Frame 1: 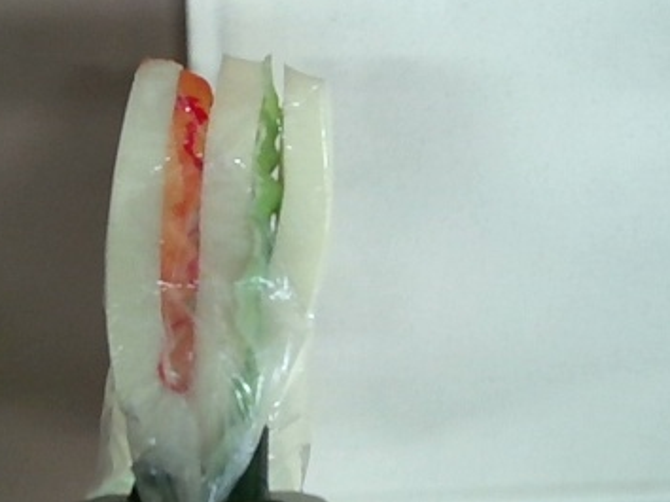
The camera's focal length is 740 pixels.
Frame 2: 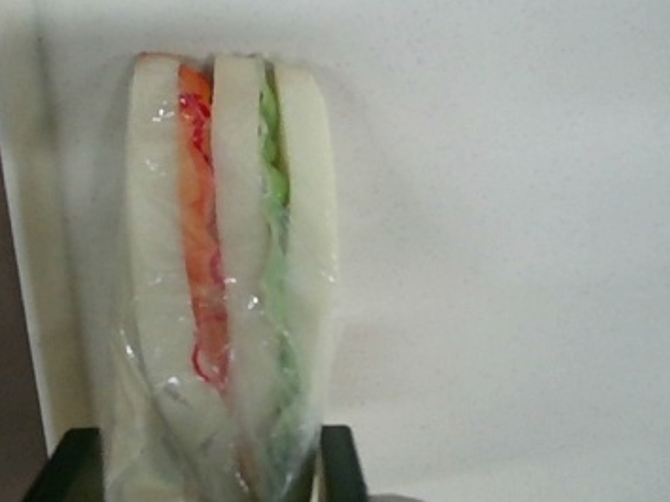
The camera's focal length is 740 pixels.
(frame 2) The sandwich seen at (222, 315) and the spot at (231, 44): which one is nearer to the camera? the sandwich seen at (222, 315)
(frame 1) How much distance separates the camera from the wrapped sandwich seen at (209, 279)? about 139 mm
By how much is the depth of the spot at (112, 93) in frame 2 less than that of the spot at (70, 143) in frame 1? 61 mm
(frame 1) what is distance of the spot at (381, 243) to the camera about 283 mm
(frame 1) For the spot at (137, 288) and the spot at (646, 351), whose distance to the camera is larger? the spot at (646, 351)
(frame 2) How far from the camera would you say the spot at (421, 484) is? about 256 mm
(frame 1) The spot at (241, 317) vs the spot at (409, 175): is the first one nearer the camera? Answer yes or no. yes
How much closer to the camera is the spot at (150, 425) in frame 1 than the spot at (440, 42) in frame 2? 72 mm
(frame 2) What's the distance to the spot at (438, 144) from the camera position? about 212 mm
